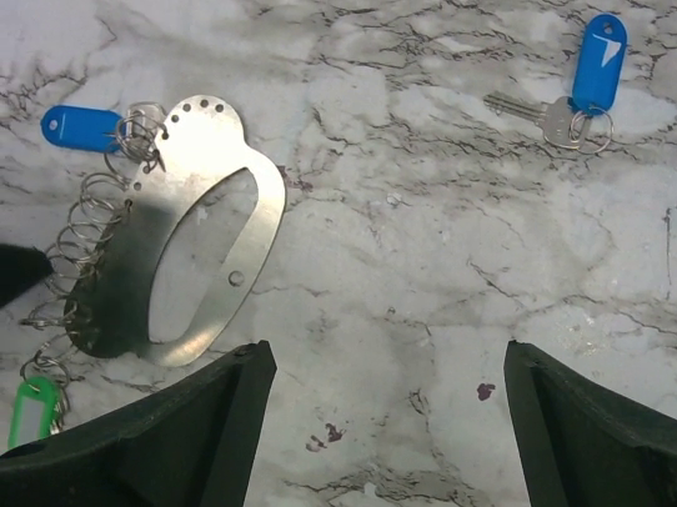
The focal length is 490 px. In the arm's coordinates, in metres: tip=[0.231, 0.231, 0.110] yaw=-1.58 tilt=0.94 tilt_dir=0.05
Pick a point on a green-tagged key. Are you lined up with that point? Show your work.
Green-tagged key: at (38, 395)
Going straight down, the gripper lands at: (411, 344)
Offset right in the image ≈ -0.203 m
Offset up in the image ≈ -0.024 m
Image right, in the arm's axes = (cos(yaw), sin(yaw)) = (cos(-1.58), sin(-1.58)) = (-0.009, -1.000)
Image up, in the arm's axes = (-sin(yaw), cos(yaw)) = (1.000, -0.009)
Move = offset right × image right + offset up × image up = -0.203 × (-0.009, -1.000) + (-0.024) × (1.000, -0.009) = (-0.022, 0.203) m
Target = tip + move = (0.231, 0.231) + (-0.022, 0.203) = (0.209, 0.434) m
Distance to move = √((-0.022)² + 0.203²) = 0.204 m
Lined up (within 0.02 m)? 0.204 ≥ 0.02, so no
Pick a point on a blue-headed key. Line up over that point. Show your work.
Blue-headed key: at (603, 46)
Going straight down, the gripper lands at: (411, 344)
Offset right in the image ≈ 0.097 m
Offset up in the image ≈ 0.141 m
Image right, in the arm's axes = (cos(yaw), sin(yaw)) = (cos(-1.58), sin(-1.58)) = (-0.009, -1.000)
Image up, in the arm's axes = (-sin(yaw), cos(yaw)) = (1.000, -0.009)
Move = offset right × image right + offset up × image up = 0.097 × (-0.009, -1.000) + 0.141 × (1.000, -0.009) = (0.140, -0.098) m
Target = tip + move = (0.231, 0.231) + (0.140, -0.098) = (0.371, 0.133) m
Distance to move = √(0.140² + (-0.098)²) = 0.171 m
Lined up to begin with (within 0.02 m)? 0.171 ≥ 0.02, so no
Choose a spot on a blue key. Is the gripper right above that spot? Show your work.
Blue key: at (79, 127)
Going straight down, the gripper lands at: (411, 344)
Offset right in the image ≈ -0.176 m
Offset up in the image ≈ 0.118 m
Image right, in the arm's axes = (cos(yaw), sin(yaw)) = (cos(-1.58), sin(-1.58)) = (-0.009, -1.000)
Image up, in the arm's axes = (-sin(yaw), cos(yaw)) = (1.000, -0.009)
Move = offset right × image right + offset up × image up = -0.176 × (-0.009, -1.000) + 0.118 × (1.000, -0.009) = (0.120, 0.175) m
Target = tip + move = (0.231, 0.231) + (0.120, 0.175) = (0.351, 0.406) m
Distance to move = √(0.120² + 0.175²) = 0.212 m
Lined up (within 0.02 m)? 0.212 ≥ 0.02, so no
